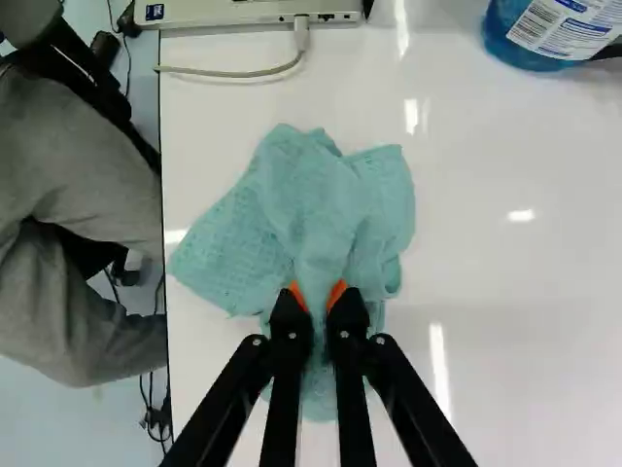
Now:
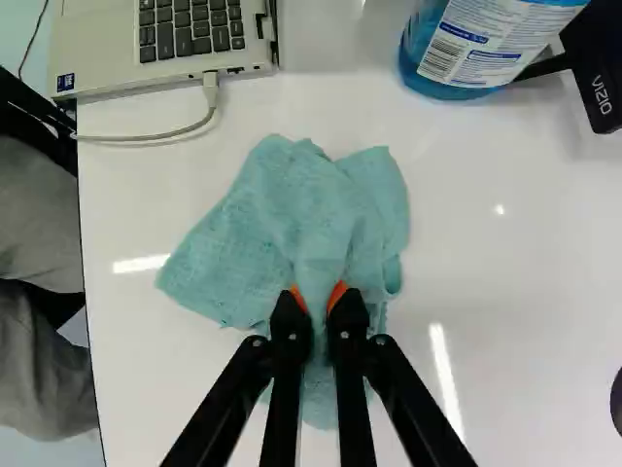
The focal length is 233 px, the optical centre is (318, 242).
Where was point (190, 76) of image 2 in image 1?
[281, 18]
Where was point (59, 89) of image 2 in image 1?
[147, 17]
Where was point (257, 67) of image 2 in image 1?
[347, 16]
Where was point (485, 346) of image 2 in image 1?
[548, 308]
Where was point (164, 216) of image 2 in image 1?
[246, 154]
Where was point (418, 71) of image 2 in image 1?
[507, 35]
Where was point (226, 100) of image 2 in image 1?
[312, 47]
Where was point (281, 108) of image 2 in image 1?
[365, 59]
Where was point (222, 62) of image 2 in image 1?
[314, 7]
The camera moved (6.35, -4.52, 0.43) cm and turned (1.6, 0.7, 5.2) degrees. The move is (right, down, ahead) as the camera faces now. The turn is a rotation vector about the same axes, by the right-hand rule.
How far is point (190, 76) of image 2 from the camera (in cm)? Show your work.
Match in image 1: (281, 18)
Lens distortion: small
Without the rotation = (281, 18) rotated by (-1.6, -0.7, -5.2) degrees = (260, 34)
Parallax in x = 260 - 190 = 70 px
Pixels from centre = 260 - 318 = -58 px
Depth = (focal length × move right - pixels from centre × move ahead) / parallax = (233 × 6.35 - (-58) × 0.43) / 70 = (1479.55 - (-24.94)) / 70 = 1504.49 / 70 = 21.5 cm
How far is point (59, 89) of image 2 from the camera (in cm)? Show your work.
Match in image 1: (147, 17)
Lens distortion: too large to triangulate
Depth by eye ≈ 21.1 cm
